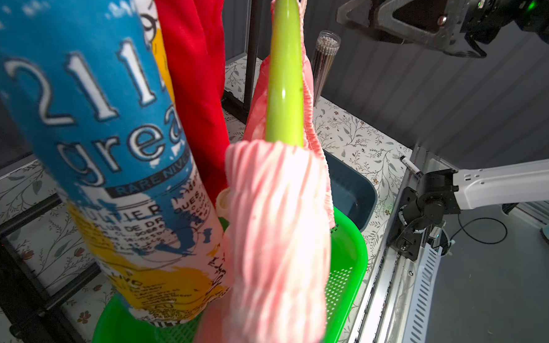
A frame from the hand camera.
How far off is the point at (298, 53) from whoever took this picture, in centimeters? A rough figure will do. 8 cm
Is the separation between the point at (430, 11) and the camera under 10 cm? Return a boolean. False
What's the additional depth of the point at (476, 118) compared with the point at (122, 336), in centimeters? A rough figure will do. 33 cm
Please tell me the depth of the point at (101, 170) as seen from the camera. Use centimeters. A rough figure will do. 9 cm
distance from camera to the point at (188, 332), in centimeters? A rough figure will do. 33 cm
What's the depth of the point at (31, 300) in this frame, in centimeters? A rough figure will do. 30 cm
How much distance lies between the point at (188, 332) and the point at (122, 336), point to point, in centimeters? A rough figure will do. 10 cm
